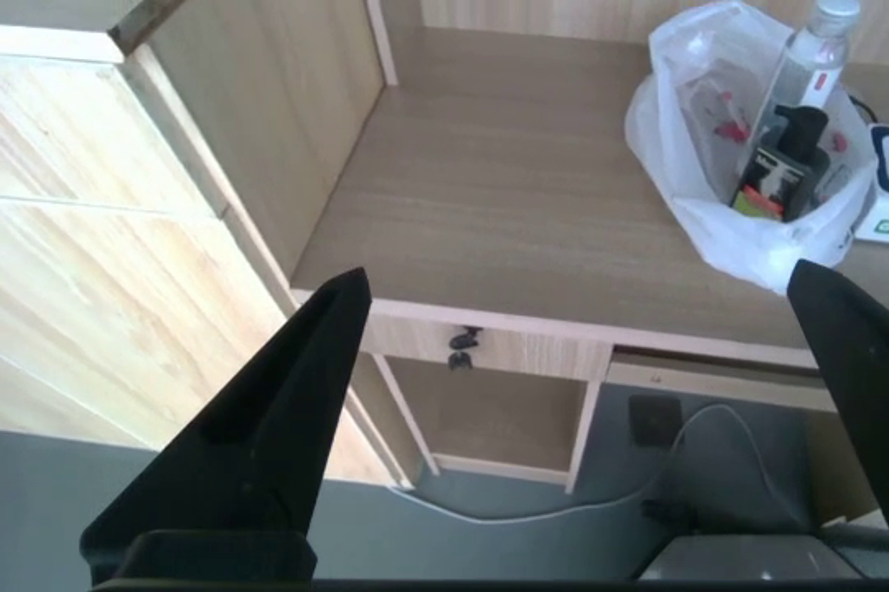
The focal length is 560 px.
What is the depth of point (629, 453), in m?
1.097
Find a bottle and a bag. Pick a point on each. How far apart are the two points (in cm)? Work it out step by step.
Bottle: pixel (787, 163), depth ≈ 46.9 cm
Bag: pixel (715, 46), depth ≈ 60.1 cm
Difference across the image ≈ 16.3 cm
Depth difference = 60.1 - 46.9 = 13.2 cm
Distance = √(difference across the image² + depth difference²) = √(16.3² + 13.2²) = 21.0 cm
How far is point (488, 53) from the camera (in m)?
0.712
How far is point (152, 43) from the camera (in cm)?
31.1
